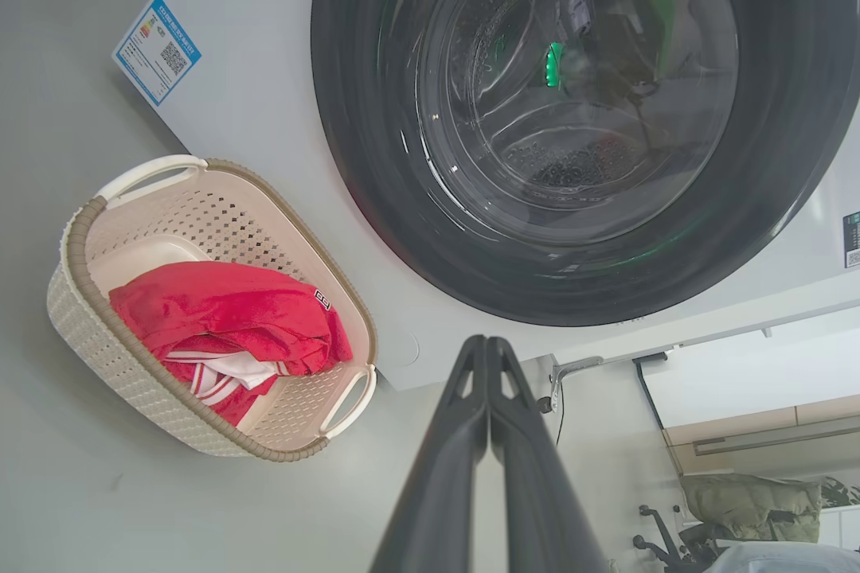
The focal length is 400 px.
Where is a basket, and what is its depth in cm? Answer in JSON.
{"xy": [209, 213], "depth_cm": 42.0}
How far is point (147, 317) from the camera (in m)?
0.322
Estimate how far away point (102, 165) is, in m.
0.401
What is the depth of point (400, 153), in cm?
39.3
